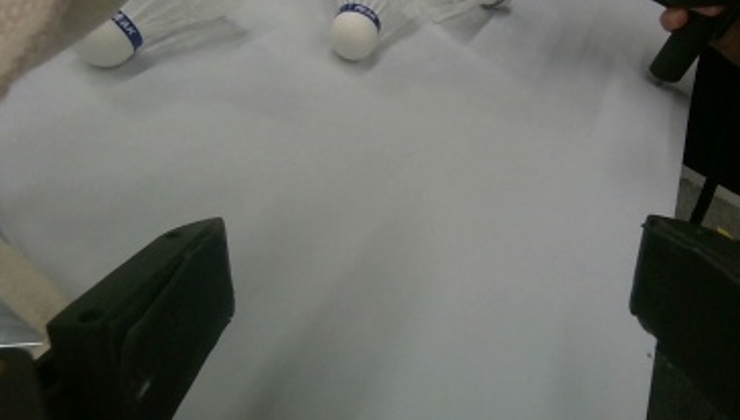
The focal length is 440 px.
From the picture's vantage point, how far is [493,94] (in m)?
0.263

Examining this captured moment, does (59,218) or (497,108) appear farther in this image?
(497,108)

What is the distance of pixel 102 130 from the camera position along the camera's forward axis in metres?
0.182

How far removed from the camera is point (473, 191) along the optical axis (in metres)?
0.209

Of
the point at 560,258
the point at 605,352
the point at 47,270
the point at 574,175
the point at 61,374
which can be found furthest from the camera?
the point at 574,175

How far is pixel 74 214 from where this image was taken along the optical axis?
15.7cm

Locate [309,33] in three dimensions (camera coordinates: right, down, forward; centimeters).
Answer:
(-3.5, -10.2, 25.5)

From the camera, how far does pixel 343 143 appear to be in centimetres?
20.8

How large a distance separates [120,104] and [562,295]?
20.6cm

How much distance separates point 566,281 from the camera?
18.9 centimetres

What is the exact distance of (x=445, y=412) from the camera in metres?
0.144

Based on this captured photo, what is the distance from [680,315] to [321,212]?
13.3 cm

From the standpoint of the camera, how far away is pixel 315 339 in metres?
0.149

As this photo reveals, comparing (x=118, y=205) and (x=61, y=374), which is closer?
(x=61, y=374)

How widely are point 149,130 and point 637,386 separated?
0.222 meters

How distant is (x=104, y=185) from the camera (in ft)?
0.546

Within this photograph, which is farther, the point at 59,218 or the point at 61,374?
the point at 59,218

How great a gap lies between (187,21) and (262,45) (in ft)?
0.124

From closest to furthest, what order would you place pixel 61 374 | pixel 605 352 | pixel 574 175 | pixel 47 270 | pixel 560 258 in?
pixel 61 374, pixel 47 270, pixel 605 352, pixel 560 258, pixel 574 175

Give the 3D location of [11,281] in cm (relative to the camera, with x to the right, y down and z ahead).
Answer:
(-10.2, 2.0, 12.8)

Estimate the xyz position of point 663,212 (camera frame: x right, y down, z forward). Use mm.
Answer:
(162, 1, 234)

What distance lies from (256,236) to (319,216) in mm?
26

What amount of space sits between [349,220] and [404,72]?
11.5 cm
